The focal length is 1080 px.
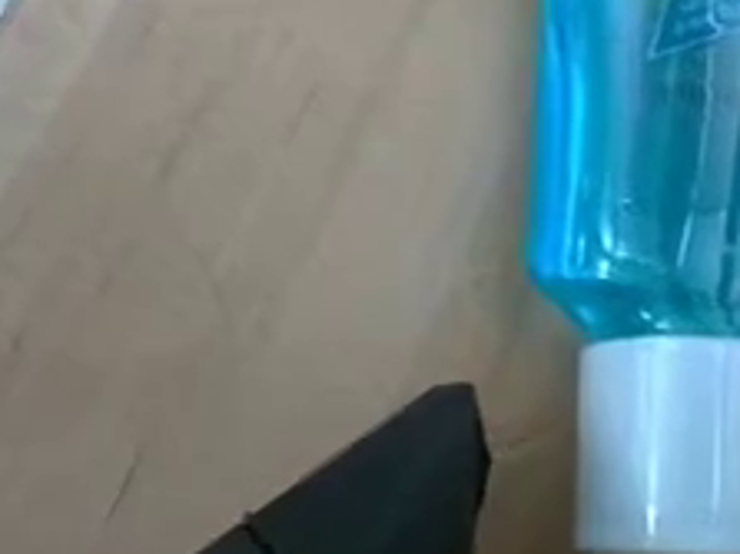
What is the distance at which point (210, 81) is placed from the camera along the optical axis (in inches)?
4.65

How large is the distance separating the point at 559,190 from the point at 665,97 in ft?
0.05

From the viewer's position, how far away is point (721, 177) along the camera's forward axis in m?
0.10

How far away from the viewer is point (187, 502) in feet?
0.36

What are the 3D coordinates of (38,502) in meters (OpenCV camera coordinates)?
(-0.030, 0.021, 0.109)

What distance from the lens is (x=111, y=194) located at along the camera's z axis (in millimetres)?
115

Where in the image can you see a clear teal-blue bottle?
(705, 74)

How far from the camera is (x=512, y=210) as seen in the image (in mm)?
117

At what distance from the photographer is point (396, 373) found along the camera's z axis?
4.44 inches

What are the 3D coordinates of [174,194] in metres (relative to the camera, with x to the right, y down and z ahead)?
(-0.019, -0.009, 0.115)

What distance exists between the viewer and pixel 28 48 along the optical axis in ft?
0.39

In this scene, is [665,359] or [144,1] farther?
[144,1]

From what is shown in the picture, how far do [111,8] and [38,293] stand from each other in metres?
0.03

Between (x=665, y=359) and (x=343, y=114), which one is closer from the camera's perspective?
(x=665, y=359)

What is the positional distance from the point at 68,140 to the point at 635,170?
0.189ft

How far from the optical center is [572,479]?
0.366 feet

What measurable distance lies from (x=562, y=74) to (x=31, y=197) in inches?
2.14
